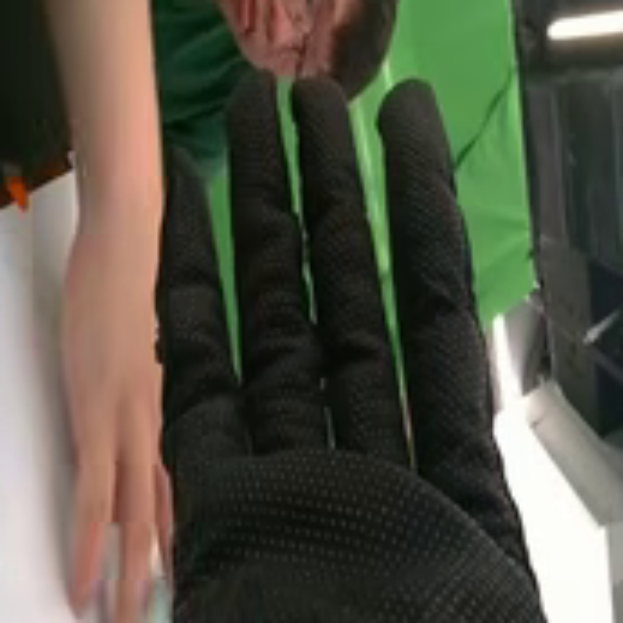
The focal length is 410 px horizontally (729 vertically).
How far is the surface at (502, 415) from me, looking through this camera?
A. 3.40 m
B. 2.20 m
A.
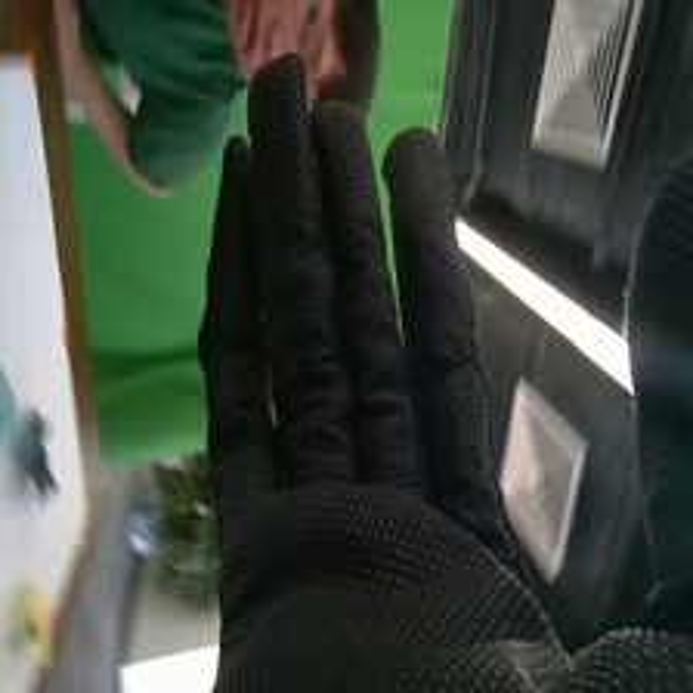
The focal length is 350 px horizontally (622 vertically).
How far is the surface at (131, 536) from me, looking through this camera?
A. 1.42 m
B. 0.52 m
C. 2.36 m
D. 0.86 m
C.
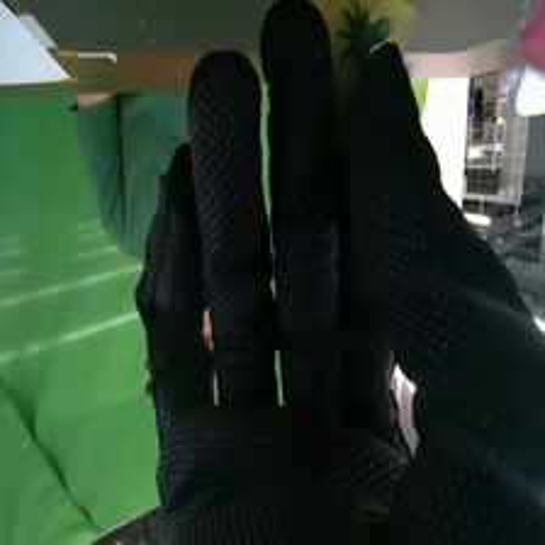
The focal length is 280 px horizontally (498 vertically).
How far is the surface at (79, 392) from me, looking through this camera?
A. 0.99 m
B. 0.23 m
C. 2.08 m
D. 0.47 m
A.
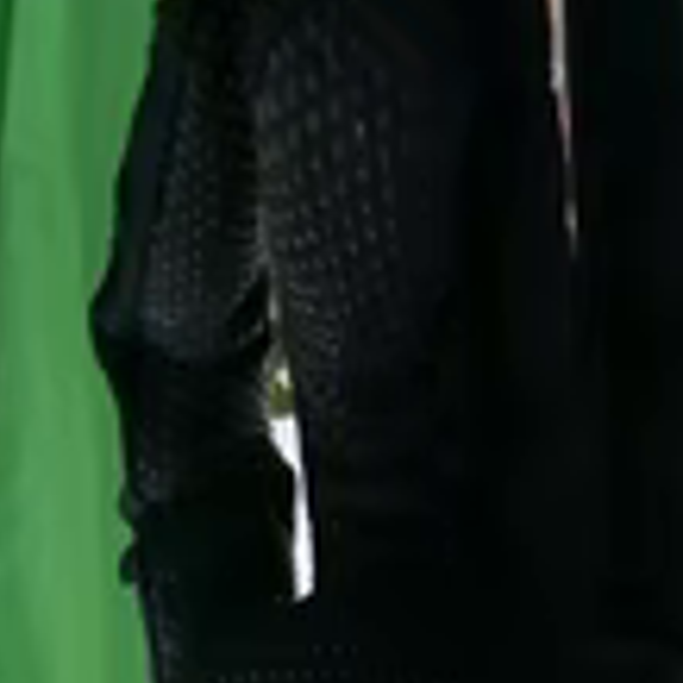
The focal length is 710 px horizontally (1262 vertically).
How far is the surface at (3, 535) from me, looking through this camera?
A. 2.66 m
B. 1.25 m
B.
